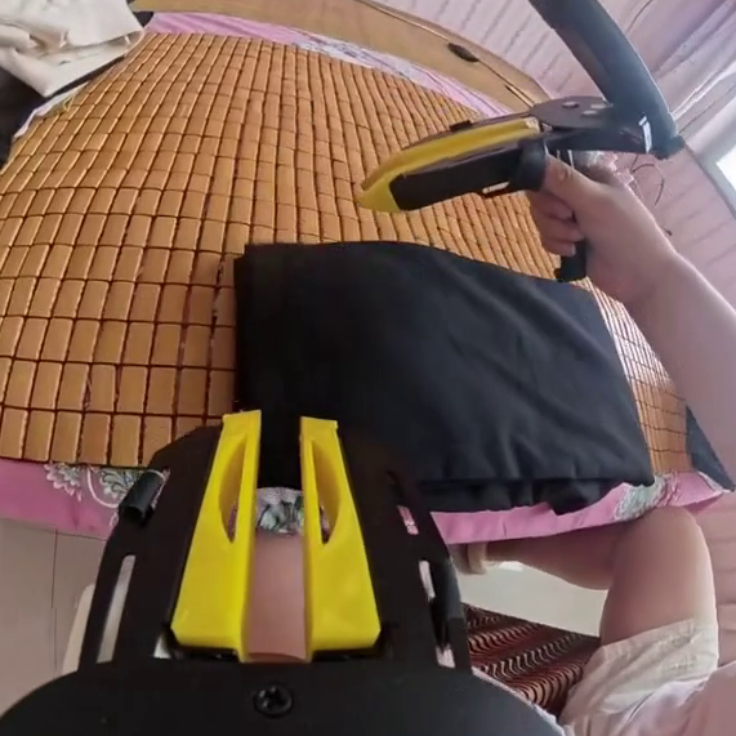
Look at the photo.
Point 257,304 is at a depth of 26.1 centimeters.
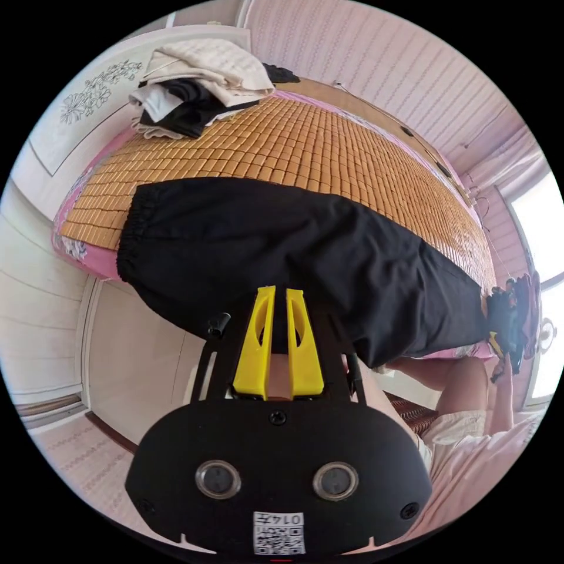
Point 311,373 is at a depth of 6.5 centimeters.
